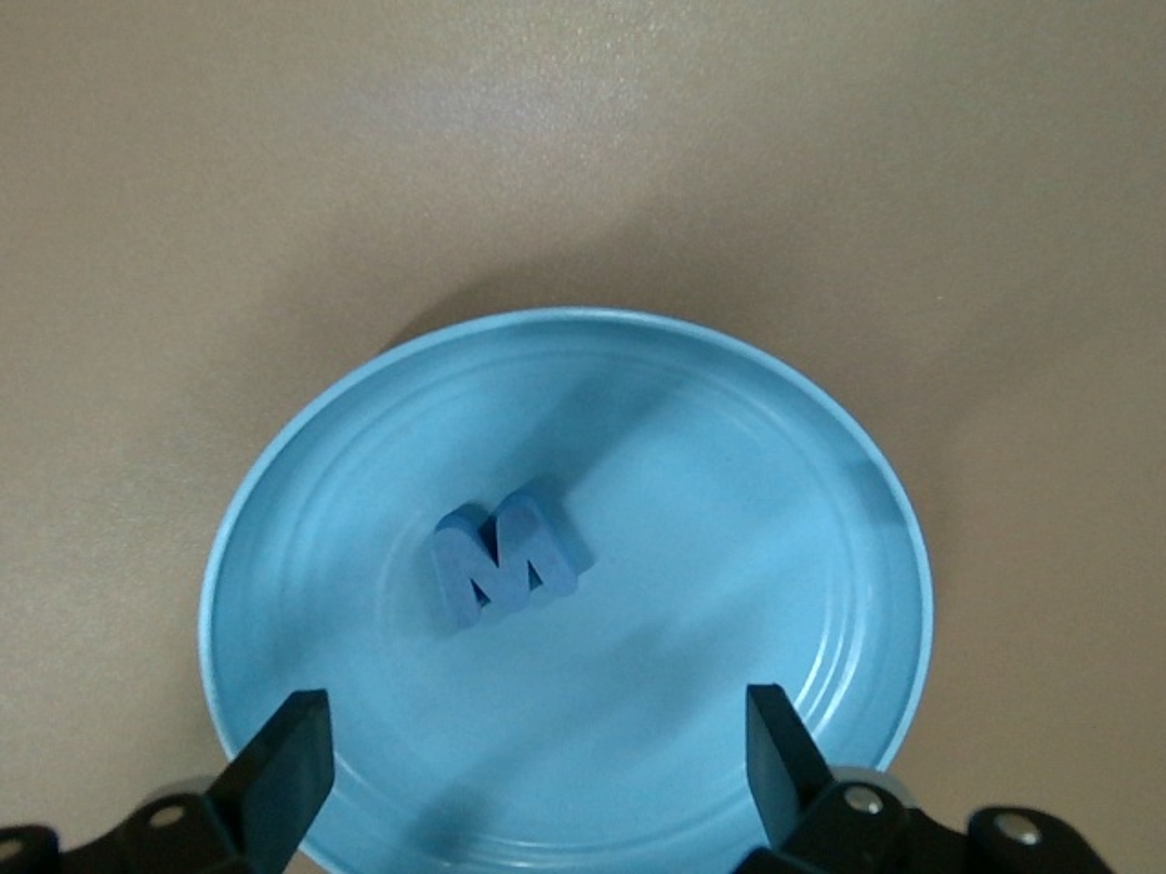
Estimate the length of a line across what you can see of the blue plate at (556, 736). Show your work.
Real size ≈ 18.9 cm
Opposite edges: (204, 590), (930, 590)
Apparent size = 930 - 204 = 726 px
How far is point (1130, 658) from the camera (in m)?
0.231
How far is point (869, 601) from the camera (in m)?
0.204
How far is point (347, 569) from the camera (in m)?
0.201
